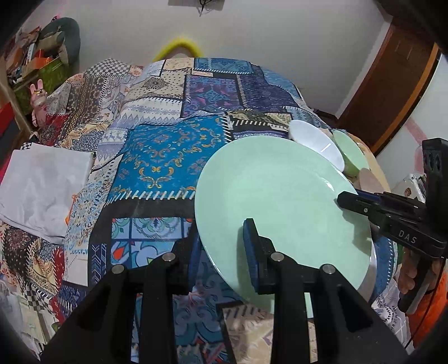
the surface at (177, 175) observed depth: 248 mm
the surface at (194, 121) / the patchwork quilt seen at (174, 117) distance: 132 mm
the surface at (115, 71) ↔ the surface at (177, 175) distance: 721 mm
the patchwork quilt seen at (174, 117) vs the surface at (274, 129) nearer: the surface at (274, 129)
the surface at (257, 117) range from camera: 437 mm
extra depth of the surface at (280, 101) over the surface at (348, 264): 425 mm
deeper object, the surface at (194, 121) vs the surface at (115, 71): the surface at (115, 71)
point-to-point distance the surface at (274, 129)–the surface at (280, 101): 278 mm
